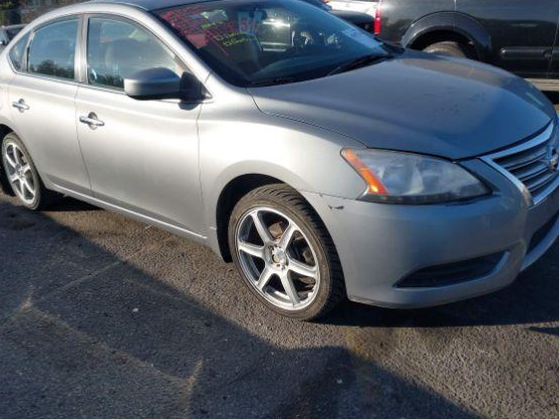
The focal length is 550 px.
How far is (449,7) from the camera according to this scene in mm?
6505

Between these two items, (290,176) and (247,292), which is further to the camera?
(247,292)

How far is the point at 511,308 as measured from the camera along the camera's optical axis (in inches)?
115

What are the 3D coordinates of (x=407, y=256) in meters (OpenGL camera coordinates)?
(0.56, -0.21, -2.43)

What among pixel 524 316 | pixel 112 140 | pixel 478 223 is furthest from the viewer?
pixel 112 140

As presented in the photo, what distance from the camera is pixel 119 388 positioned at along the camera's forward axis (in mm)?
2604

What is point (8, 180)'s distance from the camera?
508 cm

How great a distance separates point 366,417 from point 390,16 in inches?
226

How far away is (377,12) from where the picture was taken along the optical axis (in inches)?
280

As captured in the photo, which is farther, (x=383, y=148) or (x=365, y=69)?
(x=365, y=69)

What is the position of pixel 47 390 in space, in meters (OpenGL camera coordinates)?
(-1.11, -0.86, -2.63)

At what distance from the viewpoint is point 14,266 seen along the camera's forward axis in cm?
390

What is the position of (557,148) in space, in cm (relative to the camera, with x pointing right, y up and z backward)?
(144, 32, -286)

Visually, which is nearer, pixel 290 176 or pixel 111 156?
pixel 290 176

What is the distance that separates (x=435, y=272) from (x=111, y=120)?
2202 millimetres

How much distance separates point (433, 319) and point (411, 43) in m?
4.75

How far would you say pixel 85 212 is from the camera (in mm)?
4772

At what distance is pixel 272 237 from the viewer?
292cm

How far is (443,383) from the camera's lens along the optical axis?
2.46 m

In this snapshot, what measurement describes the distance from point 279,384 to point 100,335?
3.63 ft

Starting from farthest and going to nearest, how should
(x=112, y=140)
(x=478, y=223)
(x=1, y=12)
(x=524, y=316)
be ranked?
1. (x=1, y=12)
2. (x=112, y=140)
3. (x=524, y=316)
4. (x=478, y=223)

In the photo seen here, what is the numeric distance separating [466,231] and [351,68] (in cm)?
140

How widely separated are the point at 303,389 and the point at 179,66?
6.20ft
